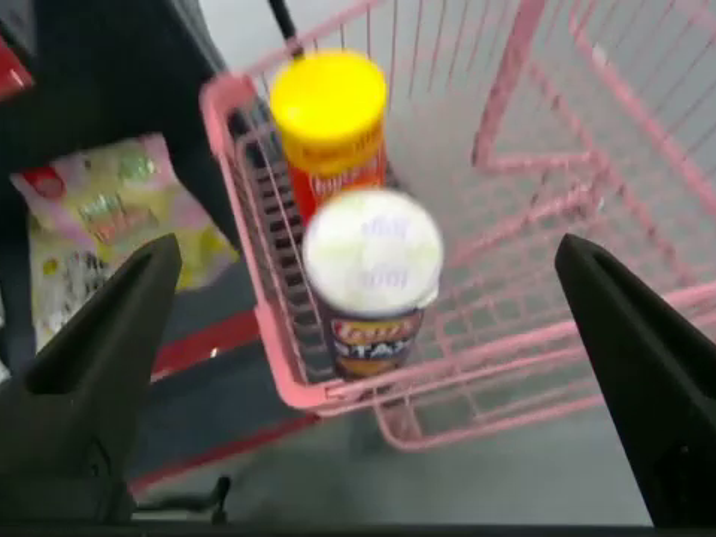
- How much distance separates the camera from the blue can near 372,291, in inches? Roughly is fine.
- The z-distance from the camera to the blue can near 372,291 is 9 inches.
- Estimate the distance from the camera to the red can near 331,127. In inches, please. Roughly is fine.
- As far as I can tell, the red can near 331,127 is 11 inches from the camera.
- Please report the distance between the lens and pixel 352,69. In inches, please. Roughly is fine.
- As far as I can tell, pixel 352,69 is 11 inches from the camera.
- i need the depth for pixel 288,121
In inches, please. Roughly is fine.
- The distance between the camera and pixel 288,121 comes out to 11 inches.
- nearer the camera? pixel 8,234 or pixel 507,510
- Of pixel 8,234 and pixel 507,510, the one in front from the camera's view is pixel 8,234.
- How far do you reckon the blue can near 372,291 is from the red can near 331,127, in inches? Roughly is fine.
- The segment joining the blue can near 372,291 and the red can near 331,127 has a length of 4 inches.
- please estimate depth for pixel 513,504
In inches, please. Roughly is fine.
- The camera is separated from pixel 513,504 by 37 inches.
